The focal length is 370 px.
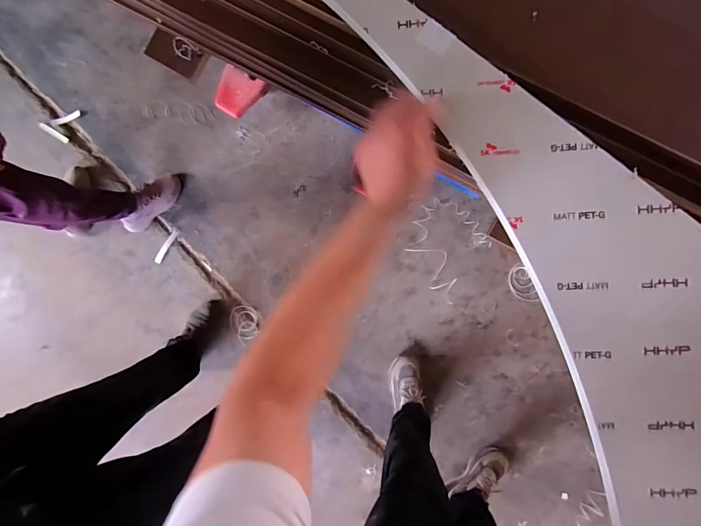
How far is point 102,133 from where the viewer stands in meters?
1.427

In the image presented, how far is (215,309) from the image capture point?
136.4 centimetres

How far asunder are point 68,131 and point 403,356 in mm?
1560

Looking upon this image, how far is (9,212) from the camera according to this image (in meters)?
0.950

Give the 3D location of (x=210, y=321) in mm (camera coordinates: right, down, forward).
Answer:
(-521, 219, 1355)

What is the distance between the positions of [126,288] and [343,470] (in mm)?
1074

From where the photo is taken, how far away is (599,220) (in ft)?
1.395

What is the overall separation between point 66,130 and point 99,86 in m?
0.222

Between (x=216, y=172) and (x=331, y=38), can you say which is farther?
(x=216, y=172)

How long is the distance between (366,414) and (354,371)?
156 millimetres

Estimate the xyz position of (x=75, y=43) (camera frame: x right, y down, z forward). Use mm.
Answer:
(-1059, -844, 1407)

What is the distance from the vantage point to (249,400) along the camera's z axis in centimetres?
31.9

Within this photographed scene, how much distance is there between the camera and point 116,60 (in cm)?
145.6

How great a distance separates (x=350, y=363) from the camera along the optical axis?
4.398 ft

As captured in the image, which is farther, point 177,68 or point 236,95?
point 236,95

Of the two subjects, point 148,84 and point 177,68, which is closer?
point 177,68

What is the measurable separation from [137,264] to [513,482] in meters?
1.581

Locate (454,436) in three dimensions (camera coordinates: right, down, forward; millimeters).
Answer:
(368, 615, 1295)

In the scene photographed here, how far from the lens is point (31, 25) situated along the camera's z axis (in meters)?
1.425

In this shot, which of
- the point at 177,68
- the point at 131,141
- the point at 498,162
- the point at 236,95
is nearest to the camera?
the point at 498,162

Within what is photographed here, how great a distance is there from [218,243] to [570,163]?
48.15 inches

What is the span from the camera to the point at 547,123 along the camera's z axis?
1.402 ft

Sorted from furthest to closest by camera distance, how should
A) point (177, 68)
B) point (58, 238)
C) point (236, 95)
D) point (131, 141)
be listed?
point (58, 238) → point (131, 141) → point (236, 95) → point (177, 68)
